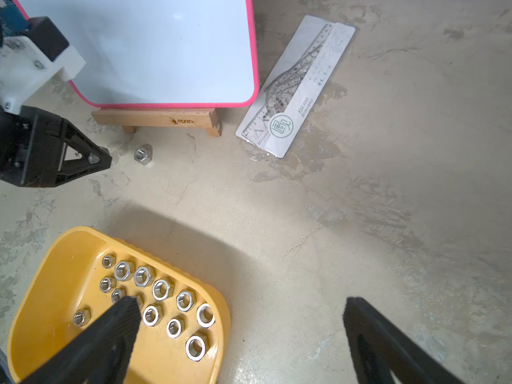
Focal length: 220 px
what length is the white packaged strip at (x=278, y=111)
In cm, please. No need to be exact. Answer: 21 centimetres.
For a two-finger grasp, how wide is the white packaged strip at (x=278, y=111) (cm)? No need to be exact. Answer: 8 centimetres.
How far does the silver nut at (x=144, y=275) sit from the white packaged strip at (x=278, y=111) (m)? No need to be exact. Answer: 0.29 metres.
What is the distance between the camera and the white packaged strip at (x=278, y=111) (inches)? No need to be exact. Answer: 12 inches.
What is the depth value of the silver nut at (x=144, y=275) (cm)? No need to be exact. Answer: 30 centimetres.
